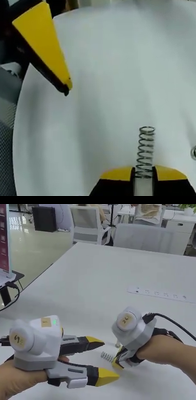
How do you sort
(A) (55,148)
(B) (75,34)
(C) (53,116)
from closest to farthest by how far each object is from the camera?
1. (A) (55,148)
2. (C) (53,116)
3. (B) (75,34)

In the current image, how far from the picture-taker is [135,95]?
0.157 meters

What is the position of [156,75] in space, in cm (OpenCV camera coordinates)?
(7.6, -3.0, 16.5)

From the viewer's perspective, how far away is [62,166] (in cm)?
13.6

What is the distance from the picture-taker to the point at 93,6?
0.358m

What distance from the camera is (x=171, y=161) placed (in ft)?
0.355

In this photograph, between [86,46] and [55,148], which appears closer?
[55,148]

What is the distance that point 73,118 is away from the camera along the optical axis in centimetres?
16.3

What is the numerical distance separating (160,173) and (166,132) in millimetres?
57

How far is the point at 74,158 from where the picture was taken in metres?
0.137

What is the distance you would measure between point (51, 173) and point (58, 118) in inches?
2.71

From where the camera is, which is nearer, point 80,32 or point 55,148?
point 55,148

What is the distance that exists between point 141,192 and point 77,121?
106mm

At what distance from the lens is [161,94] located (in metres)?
0.149

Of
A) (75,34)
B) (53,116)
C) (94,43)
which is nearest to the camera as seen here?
(53,116)

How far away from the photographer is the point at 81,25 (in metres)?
0.290

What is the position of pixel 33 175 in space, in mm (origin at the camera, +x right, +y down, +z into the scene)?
(-91, 92, 138)

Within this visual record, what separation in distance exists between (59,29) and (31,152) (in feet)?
0.929

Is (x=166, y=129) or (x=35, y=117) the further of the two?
(x=35, y=117)

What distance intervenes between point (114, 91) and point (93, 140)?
6.6cm

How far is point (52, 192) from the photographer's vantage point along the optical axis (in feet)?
0.402

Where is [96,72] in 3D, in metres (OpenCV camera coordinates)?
(-0.002, -0.036, 0.191)

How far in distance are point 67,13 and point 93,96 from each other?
345 millimetres
